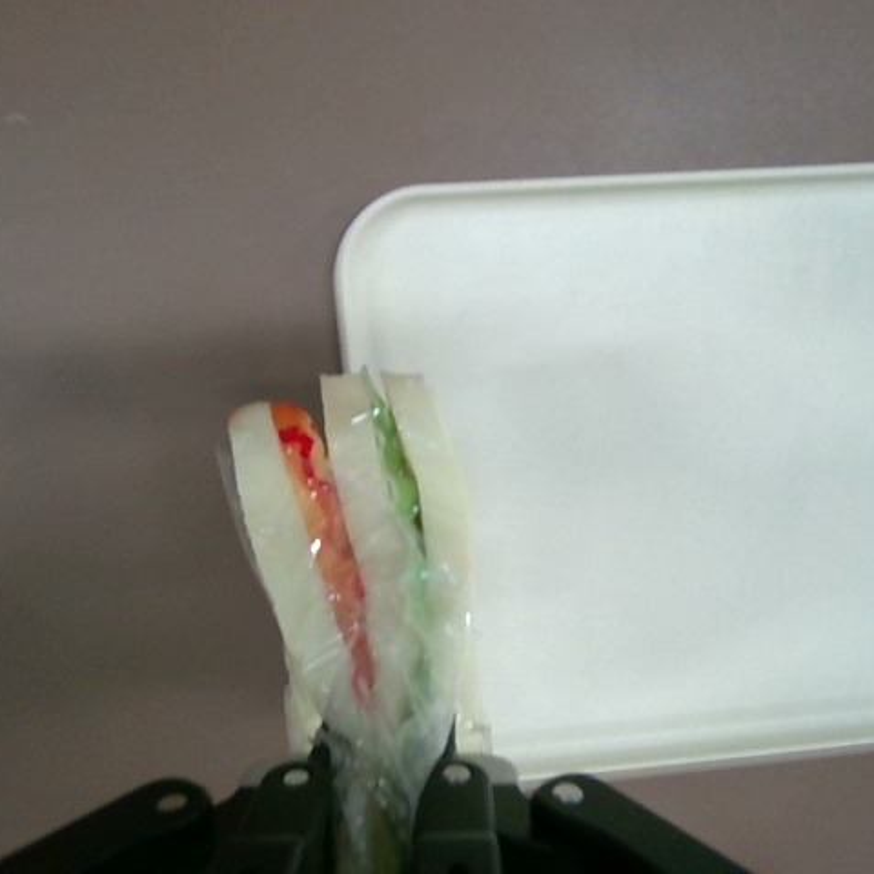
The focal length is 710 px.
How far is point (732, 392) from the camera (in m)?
0.300
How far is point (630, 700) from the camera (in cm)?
33.1
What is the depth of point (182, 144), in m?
0.262
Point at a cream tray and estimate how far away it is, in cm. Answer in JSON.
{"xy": [754, 456], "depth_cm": 30.8}
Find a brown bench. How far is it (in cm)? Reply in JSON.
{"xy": [119, 219], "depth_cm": 26.6}
